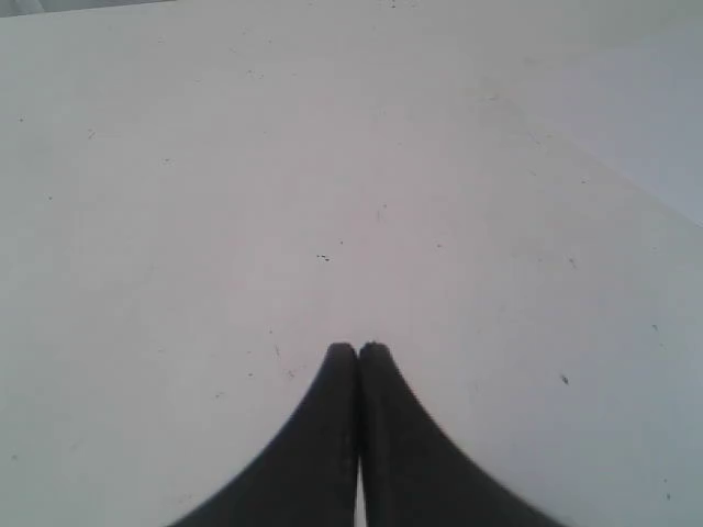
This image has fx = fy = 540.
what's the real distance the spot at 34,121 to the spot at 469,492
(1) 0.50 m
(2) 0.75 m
(1) 0.50 m
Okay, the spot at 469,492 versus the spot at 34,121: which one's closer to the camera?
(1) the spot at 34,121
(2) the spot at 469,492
(2) the spot at 469,492
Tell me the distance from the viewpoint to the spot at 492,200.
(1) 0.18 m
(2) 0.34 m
(2) 0.34 m
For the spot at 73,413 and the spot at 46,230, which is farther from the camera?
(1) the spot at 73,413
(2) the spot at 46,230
(2) the spot at 46,230
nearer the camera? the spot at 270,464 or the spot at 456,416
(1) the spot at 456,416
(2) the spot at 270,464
(2) the spot at 270,464
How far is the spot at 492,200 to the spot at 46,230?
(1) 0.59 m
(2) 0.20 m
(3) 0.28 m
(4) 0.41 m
(3) 0.28 m
